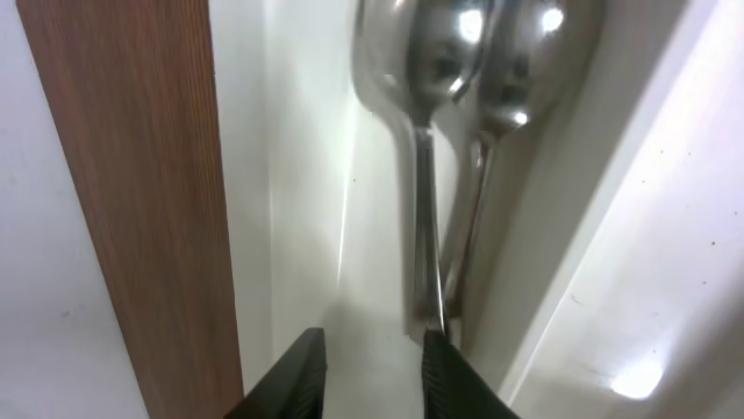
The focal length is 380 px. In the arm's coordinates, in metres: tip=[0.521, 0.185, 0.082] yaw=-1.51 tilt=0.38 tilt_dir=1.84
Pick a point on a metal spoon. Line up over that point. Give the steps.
Metal spoon: pixel (424, 140)
Spot straight below the gripper: (438, 206)
Gap right in the picture ≈ -0.008 m
Gap up in the picture ≈ 0.028 m
Picture right, in the arm's axes = (cos(yaw), sin(yaw)) = (cos(-1.51), sin(-1.51)) = (0.061, -0.998)
Picture up, in the arm's axes = (-sin(yaw), cos(yaw)) = (0.998, 0.061)
Move = gap right × picture right + gap up × picture up = -0.008 × (0.061, -0.998) + 0.028 × (0.998, 0.061) = (0.027, 0.010) m
Goal = tip + move = (0.521, 0.185) + (0.027, 0.010) = (0.548, 0.195) m
Length of the move = √(0.027² + 0.010²) = 0.029 m
Already lined up (within 0.02 m)? 0.029 ≥ 0.02, so no
